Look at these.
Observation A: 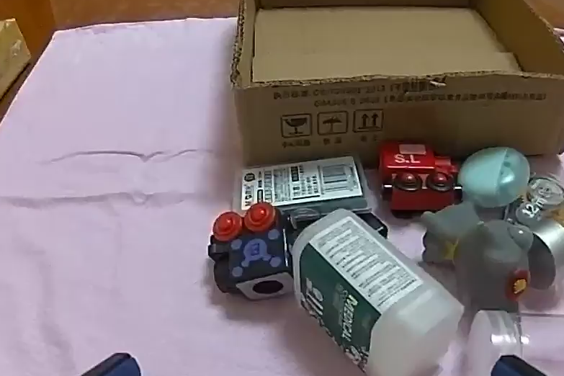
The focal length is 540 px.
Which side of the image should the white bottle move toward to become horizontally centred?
left
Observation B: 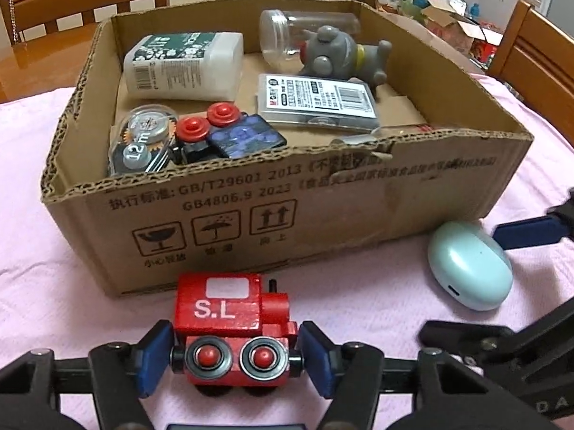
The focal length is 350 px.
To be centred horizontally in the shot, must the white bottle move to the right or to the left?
right
